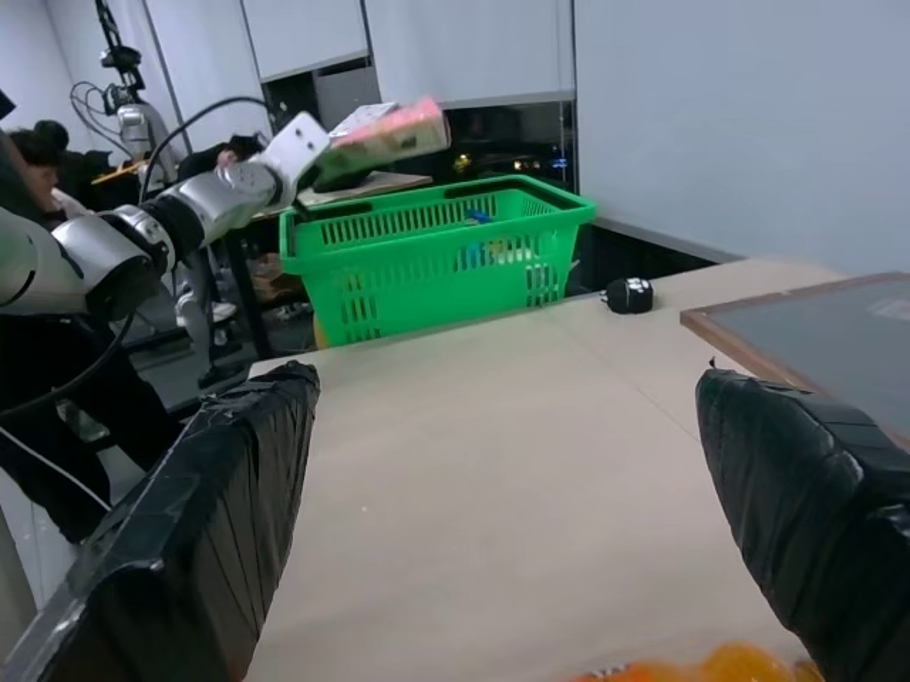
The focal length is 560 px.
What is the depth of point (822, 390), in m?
0.45
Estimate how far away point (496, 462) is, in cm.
44.7
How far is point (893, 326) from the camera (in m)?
0.53
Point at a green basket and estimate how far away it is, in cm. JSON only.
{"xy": [393, 263], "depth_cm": 66.8}
